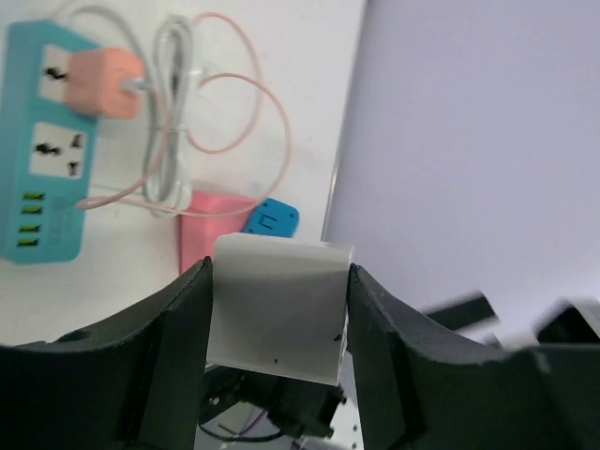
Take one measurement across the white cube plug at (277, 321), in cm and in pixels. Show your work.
Physical span: about 5.4 cm
Edges: (272, 374), (286, 238)
Span in the image = sqrt((286 - 272)^2 + (374 - 238)^2) = 137 px
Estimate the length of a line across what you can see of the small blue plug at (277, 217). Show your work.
Physical span: about 5.9 cm
Edges: (250, 214), (298, 220)
Span in the image = sqrt((298 - 250)^2 + (220 - 214)^2) = 48 px
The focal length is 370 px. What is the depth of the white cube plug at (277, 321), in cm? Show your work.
Distance from the camera = focal length * physical span / span in the image = 370 * 5.4 / 137 = 14.6 cm
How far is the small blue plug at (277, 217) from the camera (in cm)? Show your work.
Distance from the camera = focal length * physical span / span in the image = 370 * 5.9 / 48 = 45.5 cm
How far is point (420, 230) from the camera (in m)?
0.730
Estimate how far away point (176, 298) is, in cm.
10.2
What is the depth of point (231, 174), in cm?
45.7
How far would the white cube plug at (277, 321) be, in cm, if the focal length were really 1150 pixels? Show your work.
Distance from the camera = focal length * physical span / span in the image = 1150 * 5.4 / 137 = 45.3 cm
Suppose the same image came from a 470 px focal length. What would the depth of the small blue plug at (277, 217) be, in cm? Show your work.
Distance from the camera = focal length * physical span / span in the image = 470 * 5.9 / 48 = 57.8 cm
